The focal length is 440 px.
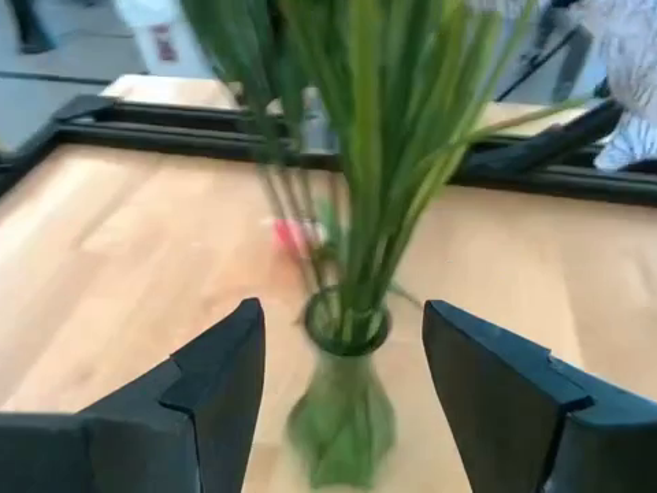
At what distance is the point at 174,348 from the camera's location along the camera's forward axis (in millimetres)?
318

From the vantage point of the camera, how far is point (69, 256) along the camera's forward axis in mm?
387

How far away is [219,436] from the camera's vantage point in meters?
0.070

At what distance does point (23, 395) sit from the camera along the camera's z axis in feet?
0.958

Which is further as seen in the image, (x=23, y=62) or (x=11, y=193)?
(x=23, y=62)

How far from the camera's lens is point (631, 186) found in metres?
0.418

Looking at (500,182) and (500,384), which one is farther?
(500,182)

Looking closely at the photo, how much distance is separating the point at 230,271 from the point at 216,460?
30.9cm

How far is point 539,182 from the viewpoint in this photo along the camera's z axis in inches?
16.93

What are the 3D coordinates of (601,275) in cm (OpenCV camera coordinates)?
(21.7, 2.4, 36.3)

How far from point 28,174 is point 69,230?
0.129m

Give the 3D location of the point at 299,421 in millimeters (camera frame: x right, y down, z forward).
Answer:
(-18, 107, 271)

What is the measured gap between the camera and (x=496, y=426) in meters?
0.076

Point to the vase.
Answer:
[341,404]

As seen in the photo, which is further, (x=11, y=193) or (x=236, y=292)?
(x=11, y=193)

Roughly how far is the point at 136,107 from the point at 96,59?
99.57 inches

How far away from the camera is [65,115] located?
1.723 feet

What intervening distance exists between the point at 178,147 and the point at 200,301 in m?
0.222
